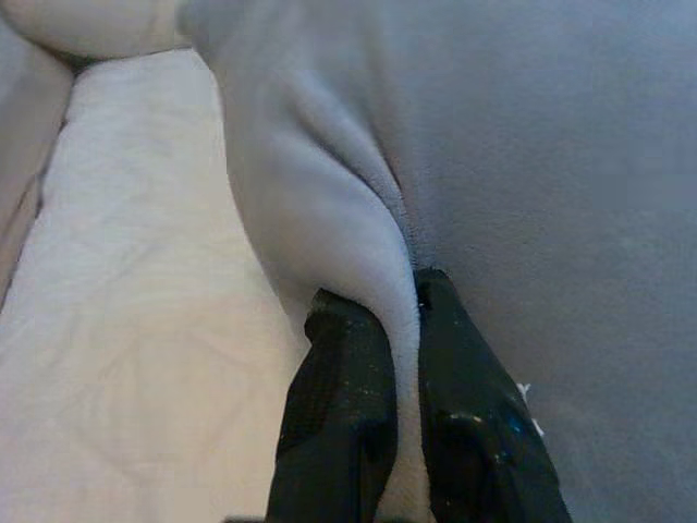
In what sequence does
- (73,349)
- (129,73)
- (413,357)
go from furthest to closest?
(129,73), (73,349), (413,357)

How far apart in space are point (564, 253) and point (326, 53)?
0.073 m

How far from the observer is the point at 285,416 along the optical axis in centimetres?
6.3

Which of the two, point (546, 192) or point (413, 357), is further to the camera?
point (546, 192)

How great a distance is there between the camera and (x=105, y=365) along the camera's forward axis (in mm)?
373

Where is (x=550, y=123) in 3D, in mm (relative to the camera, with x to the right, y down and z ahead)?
(42, -30, 94)

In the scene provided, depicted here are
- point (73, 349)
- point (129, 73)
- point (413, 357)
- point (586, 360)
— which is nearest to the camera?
point (413, 357)

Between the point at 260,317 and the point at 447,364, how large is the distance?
0.343 meters

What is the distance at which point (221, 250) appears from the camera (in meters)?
0.464

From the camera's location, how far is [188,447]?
315mm

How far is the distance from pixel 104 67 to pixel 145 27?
11.8cm

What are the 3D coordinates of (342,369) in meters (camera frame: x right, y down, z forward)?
(-0.001, 0.015, 0.065)

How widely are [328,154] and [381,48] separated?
1.13 inches

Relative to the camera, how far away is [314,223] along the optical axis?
90 mm

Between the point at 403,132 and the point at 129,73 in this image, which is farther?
the point at 129,73

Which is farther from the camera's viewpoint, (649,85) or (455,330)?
(649,85)

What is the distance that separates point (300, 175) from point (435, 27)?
0.046 metres

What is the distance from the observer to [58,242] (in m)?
0.506

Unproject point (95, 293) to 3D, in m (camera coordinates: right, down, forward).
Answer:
(-0.252, 0.028, 0.436)

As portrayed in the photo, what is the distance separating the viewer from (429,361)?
66 millimetres

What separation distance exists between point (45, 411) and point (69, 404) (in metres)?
0.017

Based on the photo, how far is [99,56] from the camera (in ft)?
3.071

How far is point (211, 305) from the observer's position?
16.10 inches
